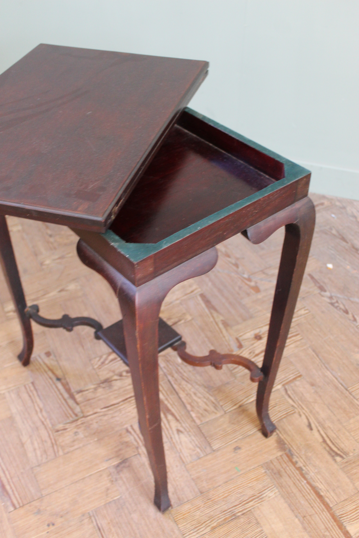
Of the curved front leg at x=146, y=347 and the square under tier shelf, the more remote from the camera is the square under tier shelf.
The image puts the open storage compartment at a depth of 1.74 metres.
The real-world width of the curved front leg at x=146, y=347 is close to 0.06 metres.
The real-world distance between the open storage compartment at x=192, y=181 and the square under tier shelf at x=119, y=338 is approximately 0.58 metres.
